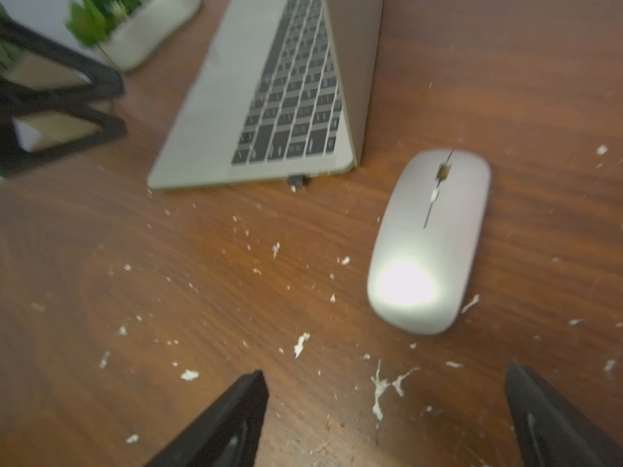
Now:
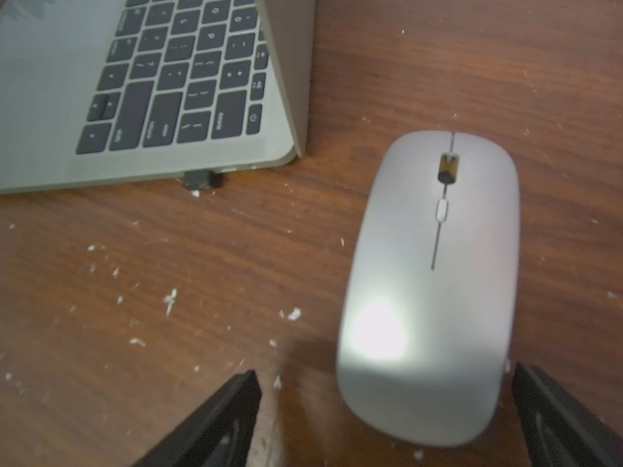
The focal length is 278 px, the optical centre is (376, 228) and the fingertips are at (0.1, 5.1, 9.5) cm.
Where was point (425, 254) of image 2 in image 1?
[421, 221]
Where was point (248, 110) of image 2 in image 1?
[327, 139]
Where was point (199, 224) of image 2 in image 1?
[294, 207]
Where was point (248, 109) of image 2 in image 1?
[328, 138]
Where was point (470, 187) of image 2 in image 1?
[454, 183]
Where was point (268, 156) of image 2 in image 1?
[337, 166]
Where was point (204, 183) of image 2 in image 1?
[299, 182]
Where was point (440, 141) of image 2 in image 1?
[441, 155]
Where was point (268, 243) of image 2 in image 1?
[333, 219]
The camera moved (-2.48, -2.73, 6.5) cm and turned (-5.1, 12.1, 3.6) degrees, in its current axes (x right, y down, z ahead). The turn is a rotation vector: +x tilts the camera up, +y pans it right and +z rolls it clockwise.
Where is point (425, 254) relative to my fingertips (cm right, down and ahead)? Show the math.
Match in image 1: (421, 221)
Lens distortion: small
With the camera's turn undone = (421, 221) rotated by (5.1, -12.1, -3.6) degrees = (361, 195)
Parallax in x = 361 - 425 = -64 px
Pixels from centre = 361 - 376 = -15 px
Depth = (focal length * move right - pixels from centre * move ahead) / parallax = (278 * (-2.48) - (-15) * 6.5) / (-64) = (-689.44 - (-97.5)) / (-64) = -591.94 / (-64) = 9.2 cm
Right of the camera = (x - centre x) * depth / focal length = (425 - 376) * 9.2 / 278 = 1.6 cm
Down from the camera = (y - centre y) * depth / focal length = (254 - 228) * 9.2 / 278 = 0.9 cm
Offset = (right, down, depth) - fingertips = (1.6, 0.9, 9.2) - (0.1, 5.1, 9.5) = (1.5, -4.2, -0.3) cm
Is that point where the fingertips would close? no
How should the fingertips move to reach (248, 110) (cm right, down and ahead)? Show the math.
Match in image 1: (327, 139)
Lens distortion: small
With the camera's turn undone = (327, 139) rotated by (5.1, -12.1, -3.6) degrees = (253, 109)
Parallax in x = 253 - 248 = 5 px, too small to triangulate
Depth by eye ≈ 14.2 cm
Right of the camera ≈ -6.6 cm
Down from the camera ≈ -5.6 cm
Offset = (right, down, depth) - fingertips = (-6.6, -5.6, 14.2) - (0.1, 5.1, 9.5) = (-6.7, -10.7, 4.7) cm
Is that point where the fingertips would close? no
